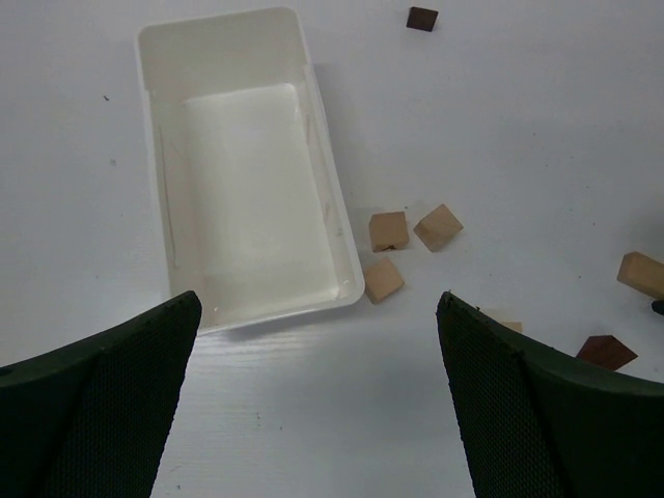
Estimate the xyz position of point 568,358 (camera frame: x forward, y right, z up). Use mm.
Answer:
(86, 50, -22)

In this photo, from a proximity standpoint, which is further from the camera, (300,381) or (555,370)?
(300,381)

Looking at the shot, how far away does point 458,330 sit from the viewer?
122 mm

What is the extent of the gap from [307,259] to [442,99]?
0.754 ft

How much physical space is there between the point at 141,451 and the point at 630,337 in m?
0.440

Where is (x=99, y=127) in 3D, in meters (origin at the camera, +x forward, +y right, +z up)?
(0.413, -0.238, 0.129)

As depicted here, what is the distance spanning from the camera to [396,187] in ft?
1.353

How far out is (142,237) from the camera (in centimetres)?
38.8

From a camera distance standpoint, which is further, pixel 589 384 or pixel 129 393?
pixel 129 393

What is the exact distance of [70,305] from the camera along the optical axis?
370 mm

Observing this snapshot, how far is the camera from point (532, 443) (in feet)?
0.252

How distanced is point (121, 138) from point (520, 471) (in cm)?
44.5

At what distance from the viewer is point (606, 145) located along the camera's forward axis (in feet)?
1.429

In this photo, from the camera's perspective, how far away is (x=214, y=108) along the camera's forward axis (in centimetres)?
42.2

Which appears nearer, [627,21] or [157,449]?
[157,449]

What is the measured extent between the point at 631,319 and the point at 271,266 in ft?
1.156

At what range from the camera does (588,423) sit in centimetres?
6.0

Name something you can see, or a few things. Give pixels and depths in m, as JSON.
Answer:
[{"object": "tray", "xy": [219, 25], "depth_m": 0.353}]
